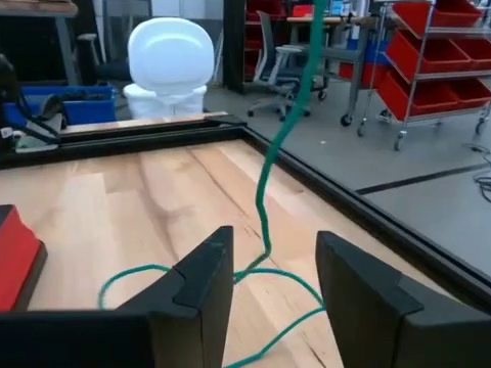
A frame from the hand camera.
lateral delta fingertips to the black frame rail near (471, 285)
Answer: Roughly 15.4cm to the right.
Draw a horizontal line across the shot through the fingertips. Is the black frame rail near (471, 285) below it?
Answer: Yes.
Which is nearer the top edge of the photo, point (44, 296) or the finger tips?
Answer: The finger tips are nearer the top of the photo than point (44, 296).
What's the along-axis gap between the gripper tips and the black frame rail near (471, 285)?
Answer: Close to 10.4cm.
